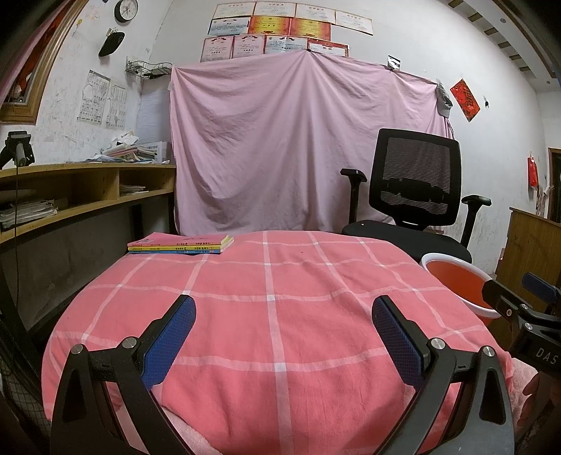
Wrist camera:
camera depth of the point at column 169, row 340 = 8 cm
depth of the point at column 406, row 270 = 34 cm
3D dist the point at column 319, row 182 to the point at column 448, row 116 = 121 cm
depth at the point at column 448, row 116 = 105 cm
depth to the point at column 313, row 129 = 108 cm
